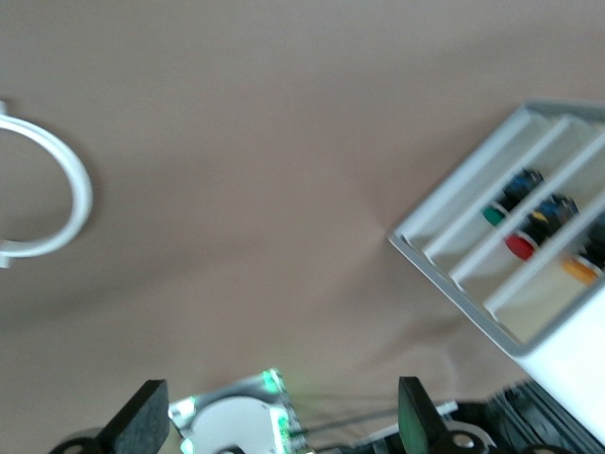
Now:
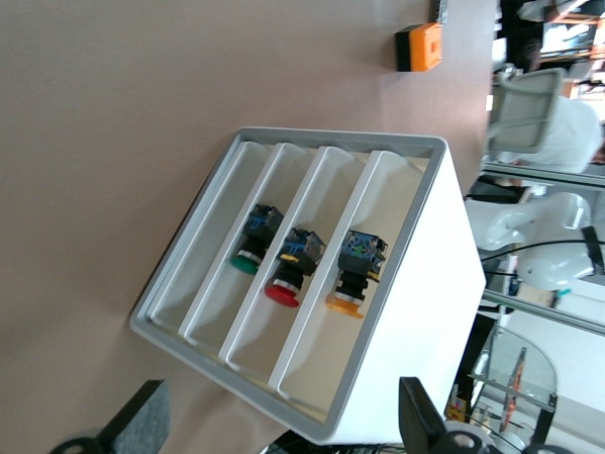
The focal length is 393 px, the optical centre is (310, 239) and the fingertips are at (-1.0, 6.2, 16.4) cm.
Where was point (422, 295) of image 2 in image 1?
out of view
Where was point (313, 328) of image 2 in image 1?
[541, 282]
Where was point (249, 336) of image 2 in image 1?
[479, 272]
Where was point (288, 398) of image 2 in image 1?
[498, 322]
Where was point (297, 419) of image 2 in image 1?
[501, 338]
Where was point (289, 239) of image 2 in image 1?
[546, 202]
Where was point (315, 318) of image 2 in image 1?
[546, 273]
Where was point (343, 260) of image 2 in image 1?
[596, 230]
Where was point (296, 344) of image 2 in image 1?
[519, 286]
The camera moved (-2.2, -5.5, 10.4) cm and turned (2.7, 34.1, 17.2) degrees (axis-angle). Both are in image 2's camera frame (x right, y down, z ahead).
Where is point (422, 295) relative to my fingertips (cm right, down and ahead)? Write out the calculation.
In image 1: out of view, so can't triangulate
Depth by eye ≈ 38.7 cm
Right of the camera = (x - centre x) · depth / focal length = (422 - 310) · 38.7 / 393 = 11.0 cm
Down from the camera = (y - centre y) · depth / focal length = (295 - 239) · 38.7 / 393 = 5.5 cm
From the fingertips = (right, down, depth) - fingertips = (11.0, 5.5, 38.7) - (-1.0, 6.2, 16.4) = (12.0, -0.7, 22.3) cm
If I closed now, would that point be between the fingertips? no
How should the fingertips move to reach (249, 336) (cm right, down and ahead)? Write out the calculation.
In image 1: (479, 272)
Lens distortion: small
With the camera's turn undone = (479, 272) rotated by (-2.7, -34.1, -17.2) degrees = (243, 274)
Disparity in y = 274 - 336 = -62 px
Pixels from centre = 274 - 239 = 35 px
Depth = (focal length · move down - pixels from centre · move ahead) / disparity = (393 · (-5.5) - 35 · 10.4) / (-62) = (-2161.5 - 364) / (-62) = -2525.5 / (-62) = 40.7 cm
Right of the camera = (x - centre x) · depth / focal length = (249 - 310) · 40.7 / 393 = -6.3 cm
Down from the camera = (y - centre y) · depth / focal length = (336 - 239) · 40.7 / 393 = 10.0 cm
From the fingertips = (right, down, depth) - fingertips = (-6.3, 10.0, 40.7) - (-1.0, 6.2, 16.4) = (-5.3, 3.8, 24.3) cm
If I closed now, would that point be between the fingertips? no
